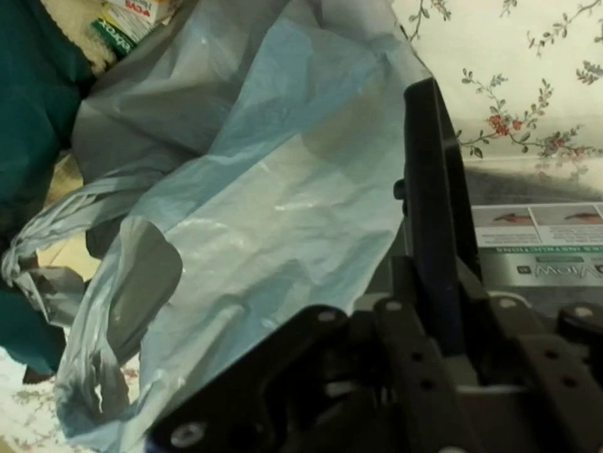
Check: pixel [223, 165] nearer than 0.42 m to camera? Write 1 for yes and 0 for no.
1
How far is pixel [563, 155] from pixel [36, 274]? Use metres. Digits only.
0.447
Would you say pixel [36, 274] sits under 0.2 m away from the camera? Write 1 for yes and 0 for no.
0
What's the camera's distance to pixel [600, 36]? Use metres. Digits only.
0.347
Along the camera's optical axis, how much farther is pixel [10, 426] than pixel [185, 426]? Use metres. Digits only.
0.806
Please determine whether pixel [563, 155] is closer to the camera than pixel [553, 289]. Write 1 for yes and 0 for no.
0
